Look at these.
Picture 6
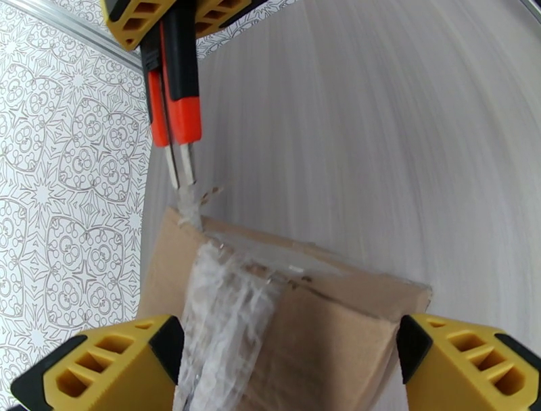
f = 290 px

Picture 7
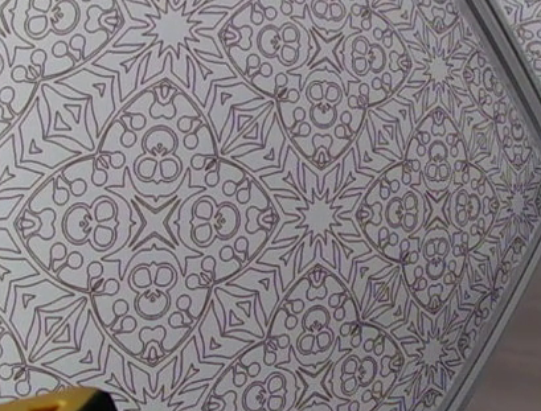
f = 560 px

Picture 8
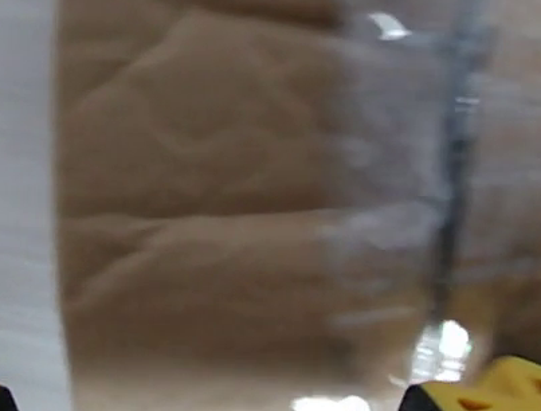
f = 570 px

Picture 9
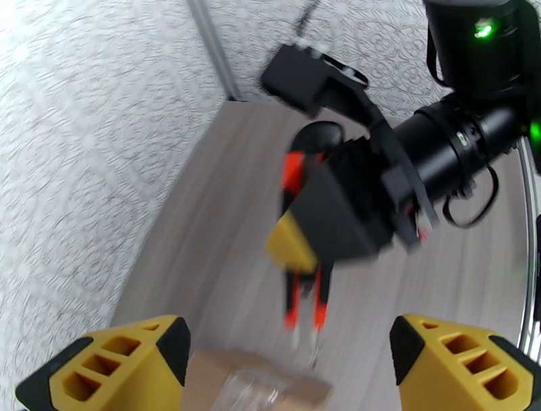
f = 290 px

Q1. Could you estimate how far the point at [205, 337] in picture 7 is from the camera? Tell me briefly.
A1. 44.2 cm.

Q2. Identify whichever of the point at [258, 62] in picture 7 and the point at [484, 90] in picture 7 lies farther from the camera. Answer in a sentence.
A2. It would be the point at [484, 90] in picture 7.

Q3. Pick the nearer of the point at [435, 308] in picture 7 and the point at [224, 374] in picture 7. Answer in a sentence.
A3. The closer one is the point at [224, 374] in picture 7.

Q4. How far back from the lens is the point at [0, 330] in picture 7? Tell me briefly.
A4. 35.7 cm from the camera.

